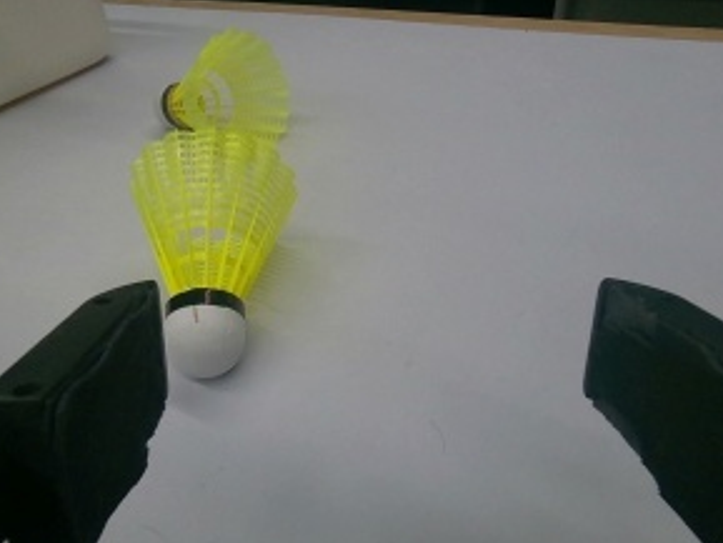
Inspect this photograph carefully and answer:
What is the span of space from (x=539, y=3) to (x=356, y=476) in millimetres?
1710

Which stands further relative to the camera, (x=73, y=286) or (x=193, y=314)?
(x=73, y=286)

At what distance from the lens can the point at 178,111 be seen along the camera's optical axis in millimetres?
308

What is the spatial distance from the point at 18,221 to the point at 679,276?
29.5 centimetres

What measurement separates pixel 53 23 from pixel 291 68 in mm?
176

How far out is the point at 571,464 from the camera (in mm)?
154

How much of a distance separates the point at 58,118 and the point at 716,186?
38.4 centimetres

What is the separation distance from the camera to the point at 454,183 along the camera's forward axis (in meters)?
0.266

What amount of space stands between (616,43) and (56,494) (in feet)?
1.467

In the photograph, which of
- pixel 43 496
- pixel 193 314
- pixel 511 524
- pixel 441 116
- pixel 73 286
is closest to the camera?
pixel 43 496

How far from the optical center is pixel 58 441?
0.198 ft

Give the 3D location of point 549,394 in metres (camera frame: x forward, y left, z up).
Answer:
(0.172, -0.058, -0.038)

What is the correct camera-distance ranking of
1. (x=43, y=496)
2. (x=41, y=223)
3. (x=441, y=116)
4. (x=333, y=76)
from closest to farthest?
1. (x=43, y=496)
2. (x=41, y=223)
3. (x=441, y=116)
4. (x=333, y=76)

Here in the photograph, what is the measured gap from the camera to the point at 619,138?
294mm

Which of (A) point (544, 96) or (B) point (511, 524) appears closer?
(B) point (511, 524)

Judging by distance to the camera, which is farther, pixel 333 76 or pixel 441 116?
pixel 333 76

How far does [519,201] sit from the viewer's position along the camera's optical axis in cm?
25.3

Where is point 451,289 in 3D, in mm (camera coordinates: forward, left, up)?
(210, -34, -7)

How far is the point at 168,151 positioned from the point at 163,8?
1.524ft

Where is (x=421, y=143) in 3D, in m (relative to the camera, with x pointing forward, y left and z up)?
(0.299, -0.032, 0.070)

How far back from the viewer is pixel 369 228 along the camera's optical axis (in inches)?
9.49

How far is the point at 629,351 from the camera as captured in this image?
0.090 m

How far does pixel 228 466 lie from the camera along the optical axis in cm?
15.5
